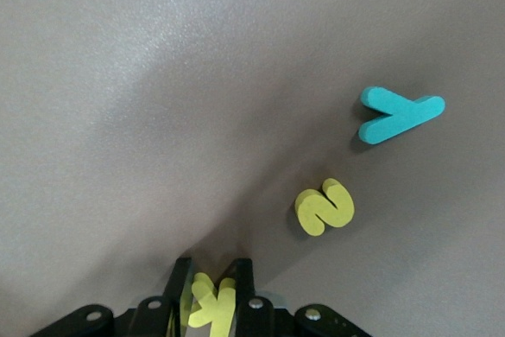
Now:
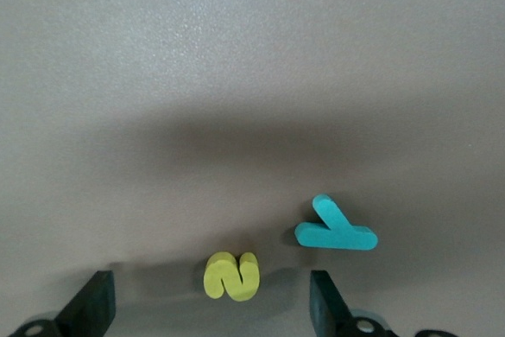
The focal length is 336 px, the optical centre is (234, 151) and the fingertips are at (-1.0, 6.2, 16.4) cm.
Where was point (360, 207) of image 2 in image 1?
[411, 80]
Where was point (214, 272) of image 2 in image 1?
[305, 211]
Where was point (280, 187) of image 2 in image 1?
[323, 102]
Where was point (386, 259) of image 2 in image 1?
[460, 116]
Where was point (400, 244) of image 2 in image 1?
[470, 93]
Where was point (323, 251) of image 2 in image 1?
[395, 139]
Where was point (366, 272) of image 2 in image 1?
[449, 138]
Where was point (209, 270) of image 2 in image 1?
[300, 212]
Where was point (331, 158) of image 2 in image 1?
[357, 49]
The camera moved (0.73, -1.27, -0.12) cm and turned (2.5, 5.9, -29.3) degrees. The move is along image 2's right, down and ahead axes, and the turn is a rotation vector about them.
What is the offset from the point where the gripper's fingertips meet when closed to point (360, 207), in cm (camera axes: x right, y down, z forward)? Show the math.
In image 1: (411, 80)
Lens distortion: small
Corrected for the turn = (411, 80) rotated by (-2.5, -5.9, 29.3) degrees = (377, 180)
Shift in y = 180 − 207 = -27 px
Pixels from centre = 180 − 151 = 29 px
Depth = (focal length × move down − pixels from centre × move ahead) / shift = (336 × (-1.27) − 29 × (-0.12)) / (-27) = (-426.72 − (-3.48)) / (-27) = -423.24 / (-27) = 15.7 cm
Right of the camera = (x − centre x) × depth / focal length = (360 − 234) × 15.7 / 336 = 5.9 cm
Down from the camera = (y − centre y) × depth / focal length = (207 − 151) × 15.7 / 336 = 2.6 cm
From the fingertips = (right, down, depth) − fingertips = (5.9, 2.6, 15.7) − (-1.0, 6.2, 16.4) = (6.9, -3.6, -0.7) cm
Between the fingers? no
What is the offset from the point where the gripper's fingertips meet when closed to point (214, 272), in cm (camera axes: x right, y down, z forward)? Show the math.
In image 1: (305, 211)
Lens distortion: small
Corrected for the turn = (305, 211) rotated by (-2.5, -5.9, 29.3) degrees = (230, 243)
Shift in y = 243 − 272 = -29 px
Pixels from centre = 243 − 151 = 92 px
Depth = (focal length × move down − pixels from centre × move ahead) / shift = (336 × (-1.27) − 92 × (-0.12)) / (-29) = (-426.72 − (-11.04)) / (-29) = -415.68 / (-29) = 14.3 cm
Right of the camera = (x − centre x) × depth / focal length = (214 − 234) × 14.3 / 336 = -0.9 cm
Down from the camera = (y − centre y) × depth / focal length = (272 − 151) × 14.3 / 336 = 5.1 cm
From the fingertips = (right, down, depth) − fingertips = (-0.9, 5.1, 14.3) − (-1.0, 6.2, 16.4) = (0.1, -1.1, -2.1) cm
Between the fingers? maybe
